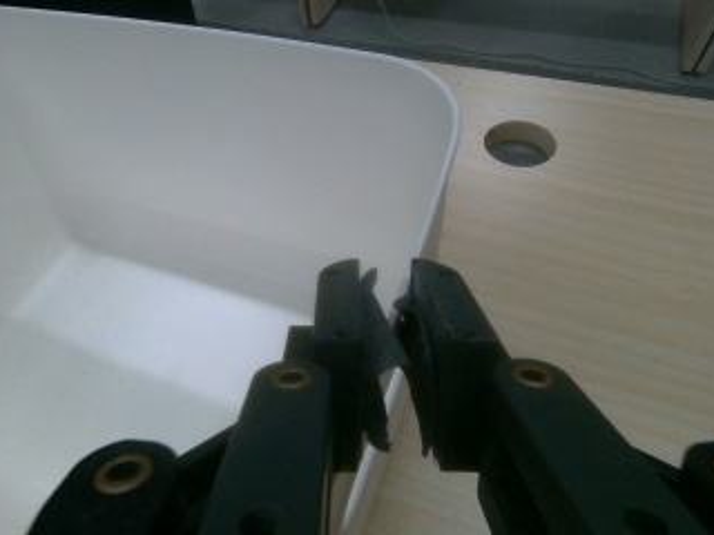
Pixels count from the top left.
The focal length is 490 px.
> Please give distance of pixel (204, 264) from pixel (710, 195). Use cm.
Approx. 31.7 cm
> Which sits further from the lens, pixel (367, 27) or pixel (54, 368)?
Pixel (367, 27)
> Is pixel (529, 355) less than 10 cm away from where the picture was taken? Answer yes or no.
No
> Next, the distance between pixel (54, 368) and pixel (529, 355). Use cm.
Approx. 25.8 cm
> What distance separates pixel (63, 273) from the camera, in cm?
Approx. 29.7 cm
